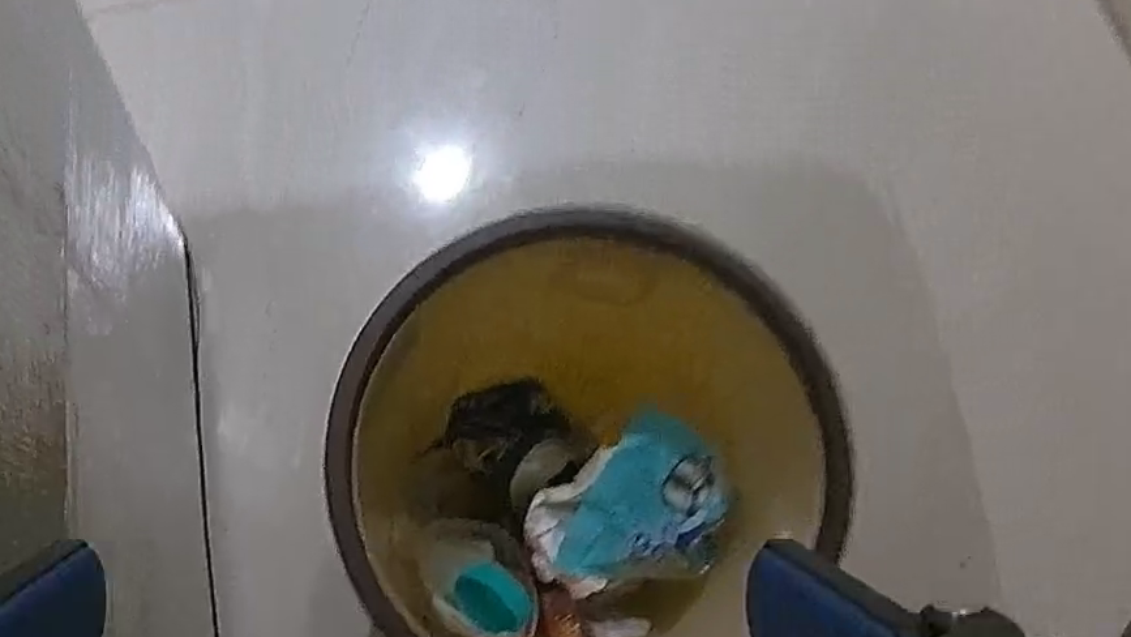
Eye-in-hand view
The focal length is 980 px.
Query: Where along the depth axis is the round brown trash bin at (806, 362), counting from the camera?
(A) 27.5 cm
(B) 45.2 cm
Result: B
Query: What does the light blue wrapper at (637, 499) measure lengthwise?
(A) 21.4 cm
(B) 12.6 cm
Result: B
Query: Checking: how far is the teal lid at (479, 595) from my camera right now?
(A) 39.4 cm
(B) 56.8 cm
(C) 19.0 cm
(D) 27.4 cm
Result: B
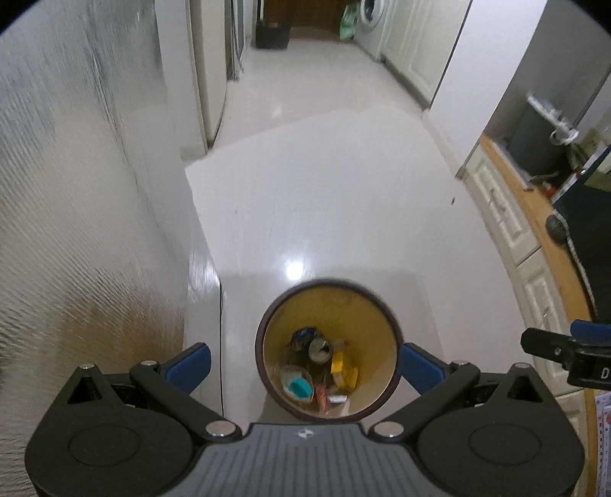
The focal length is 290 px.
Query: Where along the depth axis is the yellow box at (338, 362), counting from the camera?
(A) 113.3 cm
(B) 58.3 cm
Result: B
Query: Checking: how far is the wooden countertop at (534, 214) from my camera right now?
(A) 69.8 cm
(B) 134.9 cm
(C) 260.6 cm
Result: A
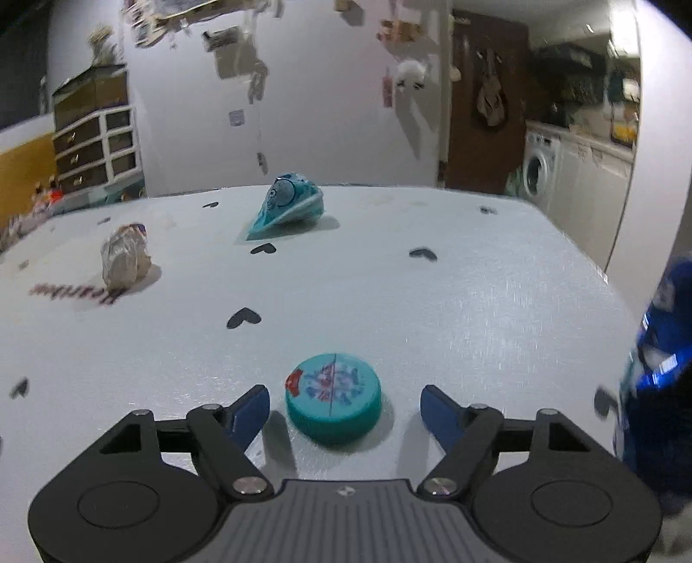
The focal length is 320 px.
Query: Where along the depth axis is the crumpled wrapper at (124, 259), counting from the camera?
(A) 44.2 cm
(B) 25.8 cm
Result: B
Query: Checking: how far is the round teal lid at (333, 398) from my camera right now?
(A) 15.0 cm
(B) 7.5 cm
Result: A
